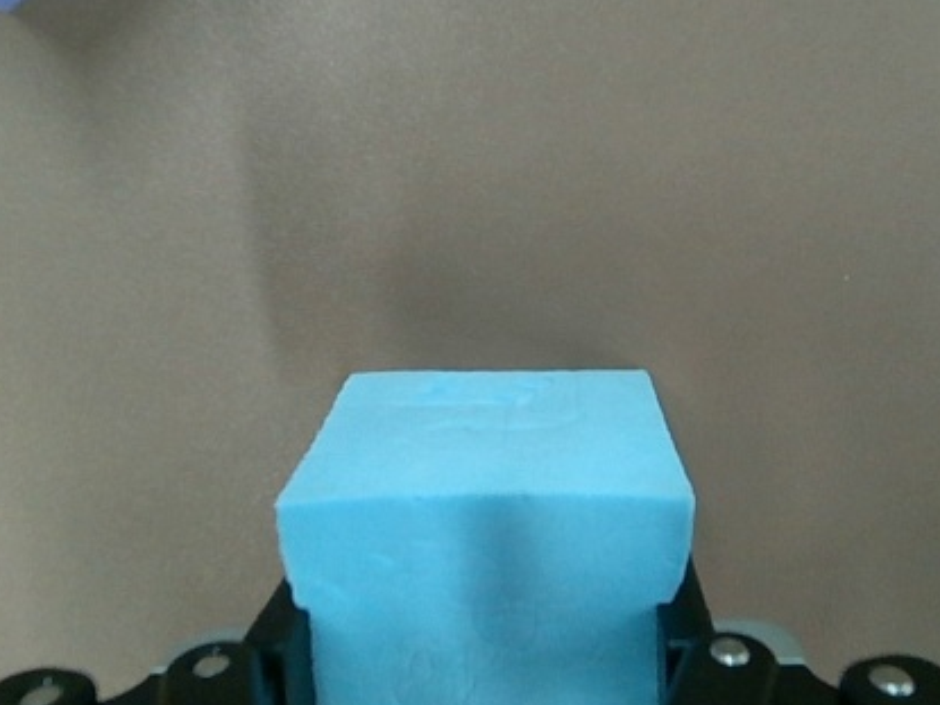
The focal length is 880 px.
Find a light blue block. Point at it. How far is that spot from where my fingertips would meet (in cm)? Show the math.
Where the fingertips would meet: at (495, 572), depth ≈ 16.4 cm
Light blue block: at (485, 527), depth ≈ 12.7 cm
Forward = object depth − fingertip depth = 12.7 − 16.4 = -3.7 cm
Right of the fingertips ≈ 0.1 cm
Down from the fingertips ≈ -2.0 cm
Distance = √(forward² + right² + down²) = √((-3.7)² + 0.1² + (-2.0)²) = 4.2 cm
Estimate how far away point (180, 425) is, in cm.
17.9
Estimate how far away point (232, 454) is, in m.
0.180
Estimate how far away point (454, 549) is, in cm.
12.7
